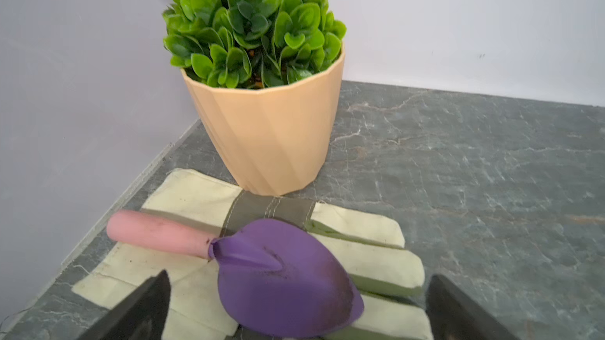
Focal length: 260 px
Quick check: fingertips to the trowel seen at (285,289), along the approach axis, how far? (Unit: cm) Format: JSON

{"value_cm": 5.4}

